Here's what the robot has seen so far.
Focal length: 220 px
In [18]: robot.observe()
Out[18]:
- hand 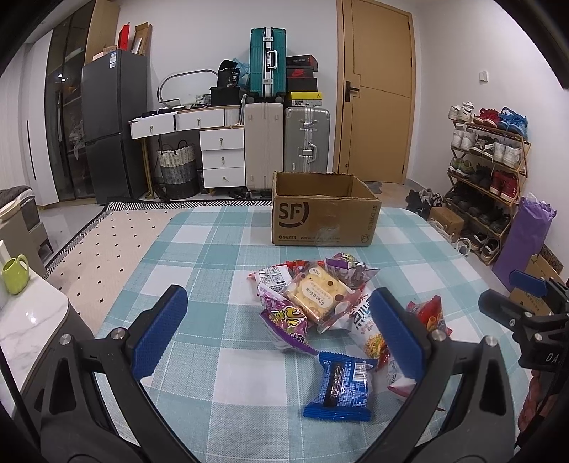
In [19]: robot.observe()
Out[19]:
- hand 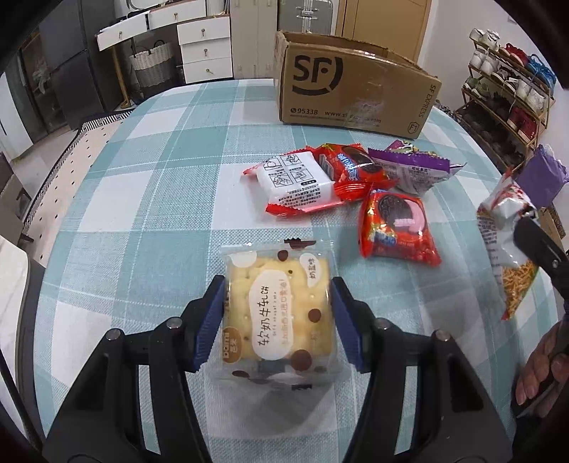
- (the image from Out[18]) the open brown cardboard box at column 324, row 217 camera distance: 0.49 metres
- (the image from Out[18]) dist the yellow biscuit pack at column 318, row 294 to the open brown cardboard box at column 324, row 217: 0.22 metres
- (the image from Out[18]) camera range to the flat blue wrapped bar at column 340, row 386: 0.21 metres
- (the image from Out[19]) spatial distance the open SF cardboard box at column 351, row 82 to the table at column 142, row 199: 0.31 metres
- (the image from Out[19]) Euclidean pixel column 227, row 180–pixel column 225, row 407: 0.22 metres
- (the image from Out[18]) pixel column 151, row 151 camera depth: 2.09 metres
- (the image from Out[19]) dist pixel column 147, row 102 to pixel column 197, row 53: 1.45 metres
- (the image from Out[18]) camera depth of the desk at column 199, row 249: 0.51 metres
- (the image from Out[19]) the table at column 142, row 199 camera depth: 0.21 metres
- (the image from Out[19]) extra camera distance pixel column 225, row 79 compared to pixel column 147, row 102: 1.14 metres
